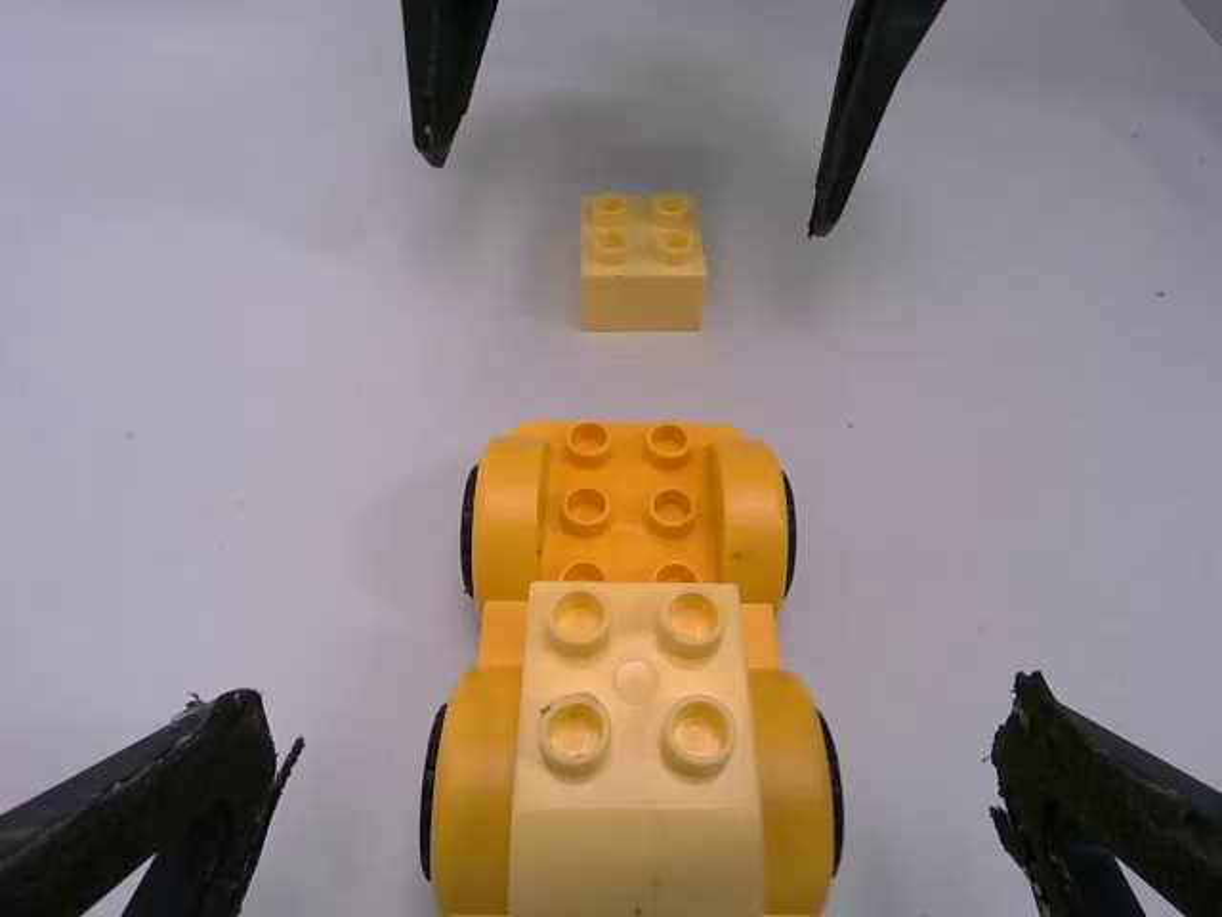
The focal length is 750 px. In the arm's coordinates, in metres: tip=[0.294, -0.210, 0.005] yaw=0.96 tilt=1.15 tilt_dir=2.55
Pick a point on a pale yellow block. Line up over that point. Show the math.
Pale yellow block: at (636, 843)
Where the gripper would land: (632, 748)
Error right in the image: about 0.000 m
Error up in the image: about -0.011 m
Image right, in the arm's axes = (cos(yaw), sin(yaw)) = (cos(0.96), sin(0.96)) = (0.574, 0.819)
Image up, in the arm's axes = (-sin(yaw), cos(yaw)) = (-0.819, 0.574)
Move = error right * image right + error up * image up = 0.000 * (0.574, 0.819) + (-0.011) * (-0.819, 0.574) = (0.009, -0.006) m
New position = tip + move = (0.294, -0.210) + (0.009, -0.006) = (0.303, -0.216) m
Distance to move = sqrt(0.009^2 + (-0.006)^2) = 0.011 m
Lined up before moving (within 0.02 m)? 0.011 < 0.02, so yes
